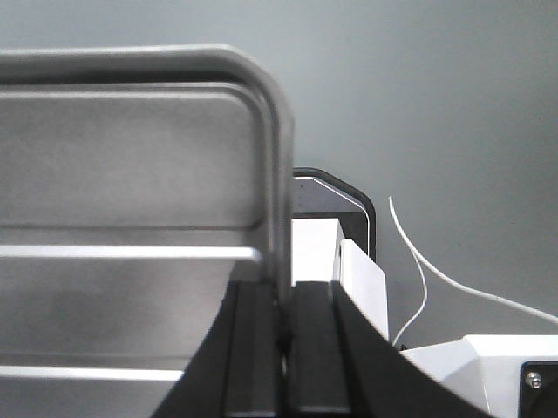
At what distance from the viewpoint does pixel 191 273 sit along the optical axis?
5.51 inches

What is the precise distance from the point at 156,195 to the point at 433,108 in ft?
3.273

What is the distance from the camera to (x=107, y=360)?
15.5 cm

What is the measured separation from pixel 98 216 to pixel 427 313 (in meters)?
1.066

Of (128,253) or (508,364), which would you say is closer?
(128,253)

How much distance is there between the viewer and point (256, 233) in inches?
5.32

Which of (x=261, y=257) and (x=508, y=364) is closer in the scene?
(x=261, y=257)

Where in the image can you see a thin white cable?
(436, 273)

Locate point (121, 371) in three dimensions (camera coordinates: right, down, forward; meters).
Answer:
(-0.056, 0.063, 0.155)

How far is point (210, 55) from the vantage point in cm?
11.4

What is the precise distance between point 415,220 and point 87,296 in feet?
3.280

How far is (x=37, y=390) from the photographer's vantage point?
6.24 inches

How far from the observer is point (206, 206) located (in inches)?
5.29

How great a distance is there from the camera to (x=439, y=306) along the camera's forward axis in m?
1.074

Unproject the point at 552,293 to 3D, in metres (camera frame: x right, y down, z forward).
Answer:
(0.585, 0.212, 0.927)

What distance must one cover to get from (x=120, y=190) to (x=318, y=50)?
0.965 m

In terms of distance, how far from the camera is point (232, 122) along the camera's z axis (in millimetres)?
123

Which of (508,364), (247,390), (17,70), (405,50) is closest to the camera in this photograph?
(247,390)
